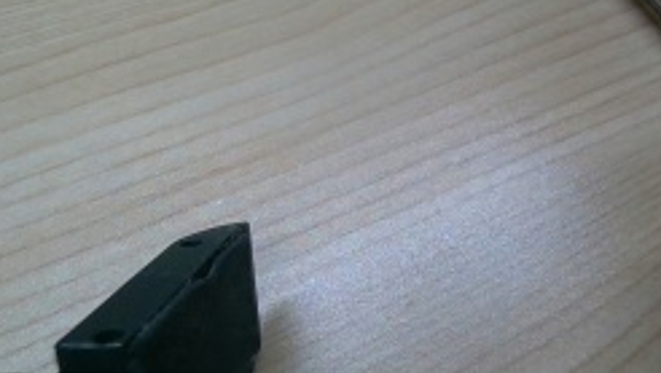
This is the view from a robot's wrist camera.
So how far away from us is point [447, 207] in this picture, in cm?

Roughly 15cm from the viewpoint.

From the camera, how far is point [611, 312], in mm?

Approximately 129mm.

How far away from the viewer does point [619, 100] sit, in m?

0.16m from the camera.

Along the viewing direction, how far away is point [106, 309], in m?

The depth is 0.08m.

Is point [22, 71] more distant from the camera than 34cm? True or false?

False

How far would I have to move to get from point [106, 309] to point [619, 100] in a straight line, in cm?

Just about 14cm.

